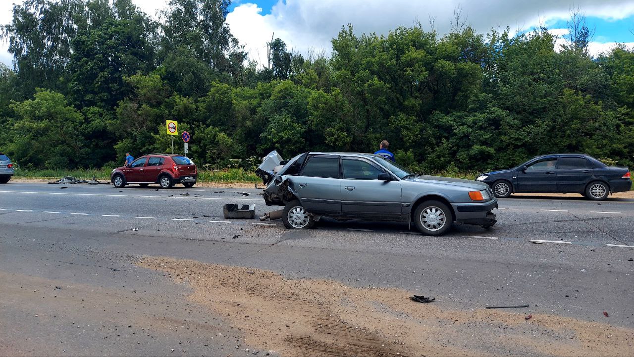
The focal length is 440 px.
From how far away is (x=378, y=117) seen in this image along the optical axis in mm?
32625

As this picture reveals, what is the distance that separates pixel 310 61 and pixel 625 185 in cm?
3668

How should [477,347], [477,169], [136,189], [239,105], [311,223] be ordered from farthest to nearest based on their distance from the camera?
[239,105] > [477,169] > [136,189] > [311,223] > [477,347]

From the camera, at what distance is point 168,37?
153 ft

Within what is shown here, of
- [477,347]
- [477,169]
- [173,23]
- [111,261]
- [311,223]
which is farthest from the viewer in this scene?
[173,23]

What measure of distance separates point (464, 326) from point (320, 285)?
1.99m

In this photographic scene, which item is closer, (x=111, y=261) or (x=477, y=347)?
(x=477, y=347)

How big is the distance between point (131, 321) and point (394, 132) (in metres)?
28.8

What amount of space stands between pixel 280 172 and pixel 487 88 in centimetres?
2626

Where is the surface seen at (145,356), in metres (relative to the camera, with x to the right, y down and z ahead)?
(-1.50, 1.57, 3.91)

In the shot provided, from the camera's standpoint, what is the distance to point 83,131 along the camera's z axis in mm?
45281

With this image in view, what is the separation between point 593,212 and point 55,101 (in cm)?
4647

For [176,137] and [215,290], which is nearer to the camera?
[215,290]

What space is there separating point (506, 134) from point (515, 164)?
6.53ft

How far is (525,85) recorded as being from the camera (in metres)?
29.1

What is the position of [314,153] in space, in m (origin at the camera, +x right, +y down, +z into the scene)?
(-0.05, -0.55, 9.75)

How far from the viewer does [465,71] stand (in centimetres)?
3066

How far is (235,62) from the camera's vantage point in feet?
159

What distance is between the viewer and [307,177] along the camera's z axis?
9523 mm

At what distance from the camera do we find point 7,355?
3979 mm

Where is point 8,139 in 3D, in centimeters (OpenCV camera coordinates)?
(-3421, -428, 4922)

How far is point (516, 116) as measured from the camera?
2923 centimetres
